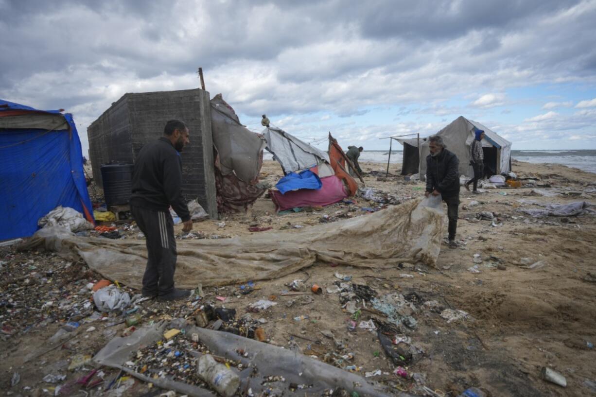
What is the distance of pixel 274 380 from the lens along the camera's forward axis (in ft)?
6.94

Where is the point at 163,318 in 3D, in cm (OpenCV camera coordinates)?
(-128, 114, 296)

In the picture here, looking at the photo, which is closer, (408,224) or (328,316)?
(328,316)

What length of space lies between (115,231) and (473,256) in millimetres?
6268

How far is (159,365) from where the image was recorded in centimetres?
229

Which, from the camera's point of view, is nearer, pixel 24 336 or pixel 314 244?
pixel 24 336

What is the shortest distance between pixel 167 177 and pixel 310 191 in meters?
5.69

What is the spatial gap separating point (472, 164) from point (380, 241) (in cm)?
893

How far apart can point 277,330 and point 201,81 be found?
22.0 ft

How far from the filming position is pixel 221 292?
11.3 ft

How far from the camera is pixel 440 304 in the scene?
125 inches

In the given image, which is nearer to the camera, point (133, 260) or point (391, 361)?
point (391, 361)

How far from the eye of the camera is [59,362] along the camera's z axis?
2.38 metres

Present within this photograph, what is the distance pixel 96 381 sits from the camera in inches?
85.1

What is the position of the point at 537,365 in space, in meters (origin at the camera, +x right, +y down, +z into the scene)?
(1.75, 1.22, 2.27)

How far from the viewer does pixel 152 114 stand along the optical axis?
6930mm

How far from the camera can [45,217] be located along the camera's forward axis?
19.4 ft

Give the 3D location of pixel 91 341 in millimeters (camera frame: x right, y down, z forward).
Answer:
(-1747, 1214, 2639)

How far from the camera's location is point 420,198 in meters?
4.71

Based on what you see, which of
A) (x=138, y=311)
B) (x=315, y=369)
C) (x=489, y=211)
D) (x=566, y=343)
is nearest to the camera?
(x=315, y=369)

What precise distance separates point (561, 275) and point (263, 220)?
5324 millimetres

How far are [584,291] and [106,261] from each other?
545cm

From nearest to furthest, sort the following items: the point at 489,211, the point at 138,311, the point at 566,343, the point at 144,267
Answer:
the point at 566,343 < the point at 138,311 < the point at 144,267 < the point at 489,211
